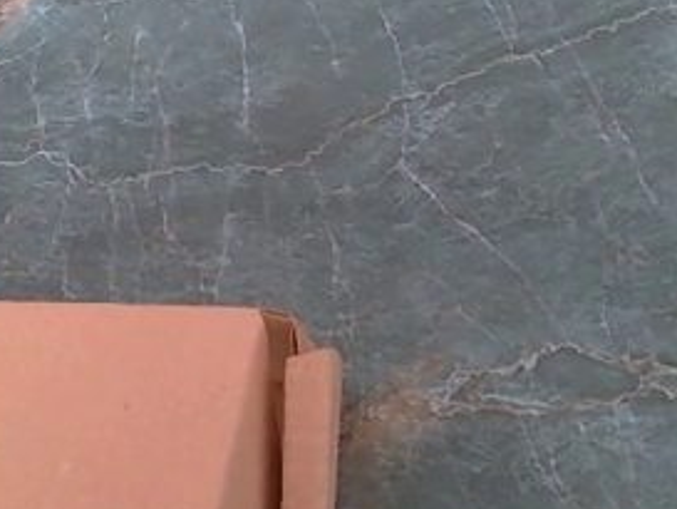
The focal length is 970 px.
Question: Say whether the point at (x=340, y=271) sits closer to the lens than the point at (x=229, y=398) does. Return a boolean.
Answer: false

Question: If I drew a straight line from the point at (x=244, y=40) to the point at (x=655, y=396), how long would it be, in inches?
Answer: 3.8 inches

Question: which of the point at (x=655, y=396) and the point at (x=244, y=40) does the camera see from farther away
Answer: the point at (x=244, y=40)

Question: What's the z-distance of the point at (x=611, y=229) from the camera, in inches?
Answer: 6.7 inches

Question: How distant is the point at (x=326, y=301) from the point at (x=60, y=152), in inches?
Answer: 2.4 inches

